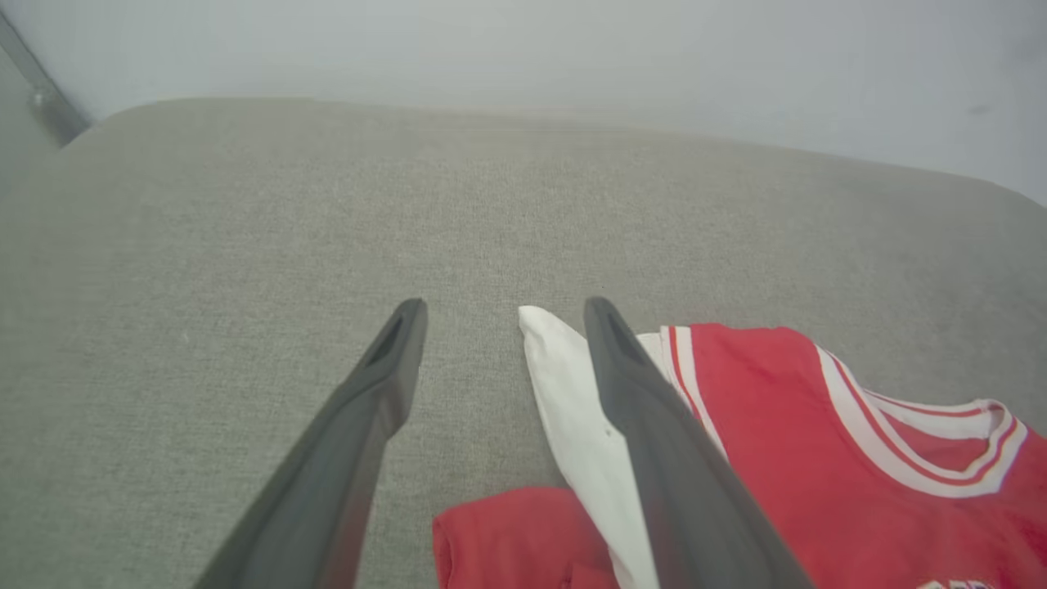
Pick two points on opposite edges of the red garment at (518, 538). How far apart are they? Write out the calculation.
Actual span ≈ 7.3 cm
Opposite edges: (433, 538), (601, 538)
Apparent span = 601 - 433 = 168 px
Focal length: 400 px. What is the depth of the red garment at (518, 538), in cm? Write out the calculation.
Distance = focal length · actual span / apparent span = 400 · 7.3 / 168 = 17.4 cm
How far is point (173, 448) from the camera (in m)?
0.18
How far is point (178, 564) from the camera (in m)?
0.16
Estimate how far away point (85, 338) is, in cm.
20.7
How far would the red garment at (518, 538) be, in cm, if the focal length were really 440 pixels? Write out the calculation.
Distance = focal length · actual span / apparent span = 440 · 7.3 / 168 = 19.1 cm
